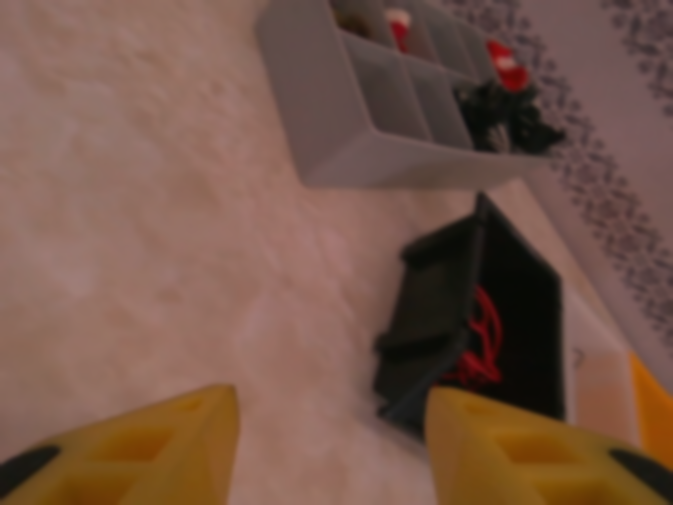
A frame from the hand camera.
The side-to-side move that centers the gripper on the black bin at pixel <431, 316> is 67 mm right.
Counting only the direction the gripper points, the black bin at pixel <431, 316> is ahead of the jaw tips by 166 mm.
